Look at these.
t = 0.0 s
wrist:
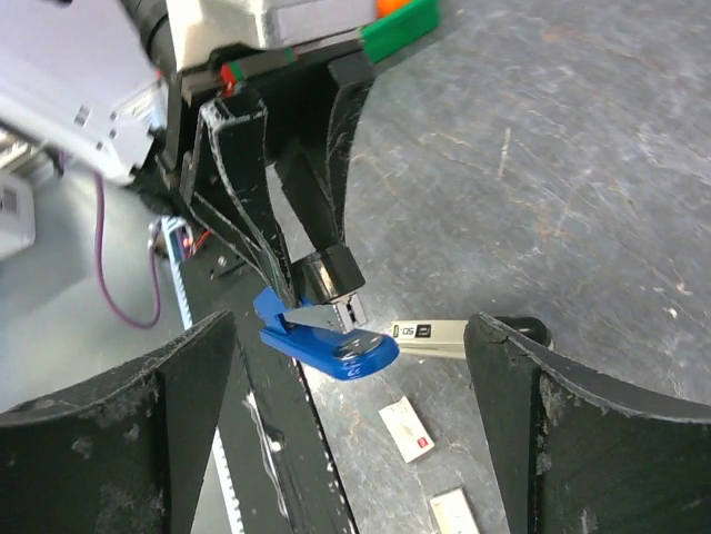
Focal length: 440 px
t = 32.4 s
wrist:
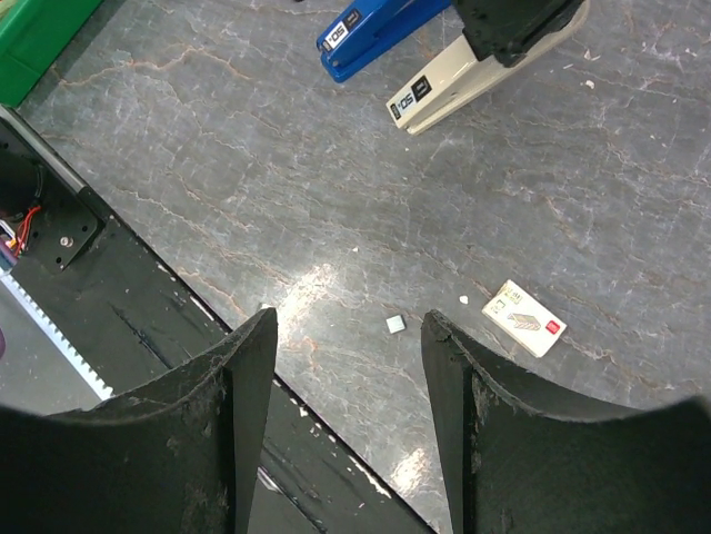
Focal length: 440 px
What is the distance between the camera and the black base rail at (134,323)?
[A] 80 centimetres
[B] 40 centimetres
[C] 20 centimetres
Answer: B
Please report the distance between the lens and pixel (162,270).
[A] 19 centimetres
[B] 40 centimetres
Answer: B
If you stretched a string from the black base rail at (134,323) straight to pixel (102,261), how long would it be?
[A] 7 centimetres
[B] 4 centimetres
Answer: A
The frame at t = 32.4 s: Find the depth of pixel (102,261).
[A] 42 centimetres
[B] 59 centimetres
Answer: A
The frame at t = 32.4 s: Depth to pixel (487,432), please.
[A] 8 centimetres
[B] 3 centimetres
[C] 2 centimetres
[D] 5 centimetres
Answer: A
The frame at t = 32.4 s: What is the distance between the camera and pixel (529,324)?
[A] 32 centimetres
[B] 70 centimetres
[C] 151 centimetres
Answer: A
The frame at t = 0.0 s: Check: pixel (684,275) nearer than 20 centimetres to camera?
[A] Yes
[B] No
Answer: B
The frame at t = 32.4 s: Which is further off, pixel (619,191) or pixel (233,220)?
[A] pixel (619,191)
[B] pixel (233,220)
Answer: B
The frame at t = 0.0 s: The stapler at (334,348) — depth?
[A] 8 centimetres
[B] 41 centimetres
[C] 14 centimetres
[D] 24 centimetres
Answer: D
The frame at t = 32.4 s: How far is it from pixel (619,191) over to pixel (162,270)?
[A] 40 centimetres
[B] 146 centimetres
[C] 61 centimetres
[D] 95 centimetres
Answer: A
